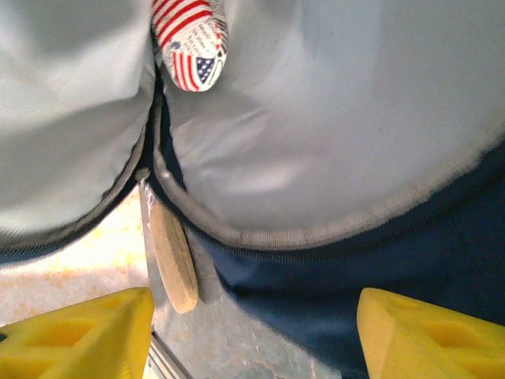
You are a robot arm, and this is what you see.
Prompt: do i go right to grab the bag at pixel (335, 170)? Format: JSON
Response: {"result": true}

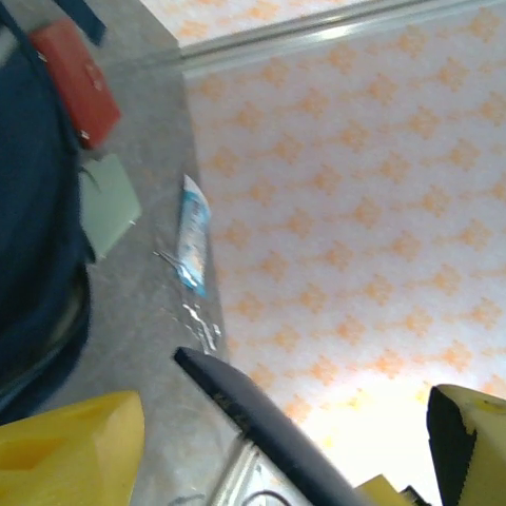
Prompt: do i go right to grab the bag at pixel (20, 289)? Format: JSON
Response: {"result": false}

